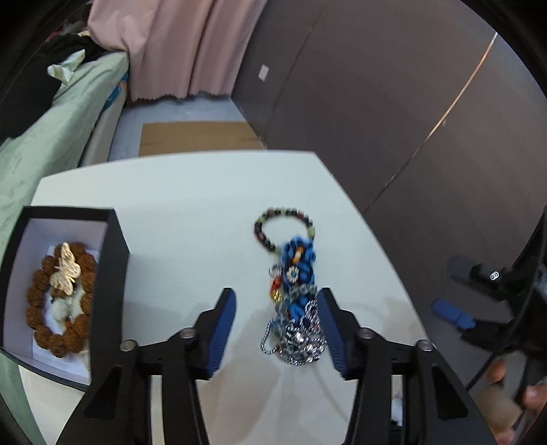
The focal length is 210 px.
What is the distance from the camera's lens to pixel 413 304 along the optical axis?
0.527 meters

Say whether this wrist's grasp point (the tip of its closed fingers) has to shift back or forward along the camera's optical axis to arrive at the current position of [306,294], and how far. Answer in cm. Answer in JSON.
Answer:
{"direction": "forward", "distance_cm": 4.8}

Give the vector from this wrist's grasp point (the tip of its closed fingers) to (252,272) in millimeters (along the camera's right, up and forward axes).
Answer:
(-20, 4, 54)

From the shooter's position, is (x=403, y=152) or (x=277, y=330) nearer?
(x=277, y=330)

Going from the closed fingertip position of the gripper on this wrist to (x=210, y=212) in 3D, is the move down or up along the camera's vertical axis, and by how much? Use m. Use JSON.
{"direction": "up", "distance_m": 0.061}

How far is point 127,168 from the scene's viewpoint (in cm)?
19.5

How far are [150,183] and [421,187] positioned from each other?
23.76 inches

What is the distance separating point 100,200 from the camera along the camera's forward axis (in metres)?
0.161

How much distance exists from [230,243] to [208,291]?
0.051 metres

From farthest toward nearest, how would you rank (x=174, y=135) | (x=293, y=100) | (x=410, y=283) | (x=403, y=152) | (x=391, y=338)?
1. (x=174, y=135)
2. (x=293, y=100)
3. (x=410, y=283)
4. (x=403, y=152)
5. (x=391, y=338)

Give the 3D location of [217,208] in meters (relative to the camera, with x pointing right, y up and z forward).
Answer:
(-0.059, 0.030, 0.210)

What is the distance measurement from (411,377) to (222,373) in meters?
0.126

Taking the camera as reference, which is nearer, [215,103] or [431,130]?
[431,130]

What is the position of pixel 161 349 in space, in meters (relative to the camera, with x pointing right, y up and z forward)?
(-0.046, -0.045, 0.068)

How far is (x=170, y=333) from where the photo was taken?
131 mm

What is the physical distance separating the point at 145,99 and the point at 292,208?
1.560m

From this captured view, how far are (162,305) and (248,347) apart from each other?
7.4 centimetres

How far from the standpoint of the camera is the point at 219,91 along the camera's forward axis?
1.238m

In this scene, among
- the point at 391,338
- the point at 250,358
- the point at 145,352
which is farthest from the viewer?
the point at 391,338

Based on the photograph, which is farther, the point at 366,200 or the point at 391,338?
the point at 366,200

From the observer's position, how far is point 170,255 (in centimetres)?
16.5

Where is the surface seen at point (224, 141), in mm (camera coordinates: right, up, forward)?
(-274, 521, 1026)

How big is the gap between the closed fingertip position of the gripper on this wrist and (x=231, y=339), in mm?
57

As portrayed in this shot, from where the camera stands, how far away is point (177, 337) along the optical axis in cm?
7.2

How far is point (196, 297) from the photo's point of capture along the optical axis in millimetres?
155

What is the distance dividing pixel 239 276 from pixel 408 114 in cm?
61.5

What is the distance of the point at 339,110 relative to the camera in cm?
63.3
